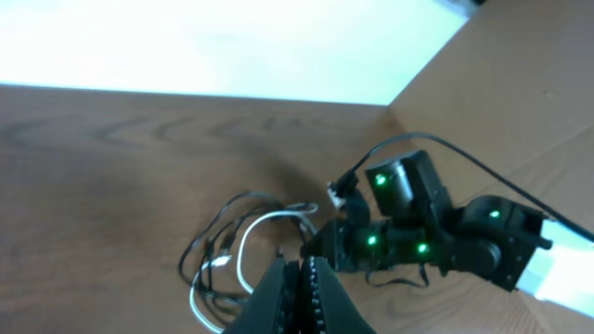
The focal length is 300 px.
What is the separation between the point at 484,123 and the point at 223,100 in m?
0.72

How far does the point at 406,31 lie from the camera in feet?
2.56

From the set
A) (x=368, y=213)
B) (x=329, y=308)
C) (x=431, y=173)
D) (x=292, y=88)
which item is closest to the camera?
(x=329, y=308)

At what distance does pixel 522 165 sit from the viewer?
2.571ft

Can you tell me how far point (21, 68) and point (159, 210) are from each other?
0.963ft

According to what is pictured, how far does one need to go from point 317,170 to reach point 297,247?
0.21m

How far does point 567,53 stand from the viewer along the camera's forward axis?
696 mm

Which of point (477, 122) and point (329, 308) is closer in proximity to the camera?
point (329, 308)

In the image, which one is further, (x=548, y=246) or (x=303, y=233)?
(x=303, y=233)

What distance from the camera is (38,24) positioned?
41.2cm

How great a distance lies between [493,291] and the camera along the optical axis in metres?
0.77

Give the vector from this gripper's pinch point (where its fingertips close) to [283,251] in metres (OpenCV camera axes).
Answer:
(-0.027, 0.116, 0.439)

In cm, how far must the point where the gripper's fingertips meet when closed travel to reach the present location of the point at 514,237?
24.4

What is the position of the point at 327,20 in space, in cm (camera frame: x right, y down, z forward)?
(5.9, -31.2, 63.9)

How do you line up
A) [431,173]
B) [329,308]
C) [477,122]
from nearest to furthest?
[329,308]
[431,173]
[477,122]

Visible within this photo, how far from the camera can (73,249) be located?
0.38m

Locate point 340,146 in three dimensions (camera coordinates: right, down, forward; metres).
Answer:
(0.108, -0.057, 0.798)

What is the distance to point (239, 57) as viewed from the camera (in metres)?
0.61

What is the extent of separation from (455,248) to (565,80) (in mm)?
700

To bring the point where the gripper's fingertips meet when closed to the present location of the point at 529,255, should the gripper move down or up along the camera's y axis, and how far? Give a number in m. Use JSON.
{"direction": "down", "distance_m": 0.040}

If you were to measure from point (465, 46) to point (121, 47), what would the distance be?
87.3 cm

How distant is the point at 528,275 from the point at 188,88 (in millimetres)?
618

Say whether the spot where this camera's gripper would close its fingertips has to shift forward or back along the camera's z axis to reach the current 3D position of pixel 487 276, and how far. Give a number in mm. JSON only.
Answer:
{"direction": "forward", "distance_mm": 178}

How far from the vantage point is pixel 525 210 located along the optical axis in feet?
0.94

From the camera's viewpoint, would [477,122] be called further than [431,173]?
Yes

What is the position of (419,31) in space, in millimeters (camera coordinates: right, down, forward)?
(325, -368, 807)

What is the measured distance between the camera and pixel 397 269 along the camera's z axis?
0.65 meters
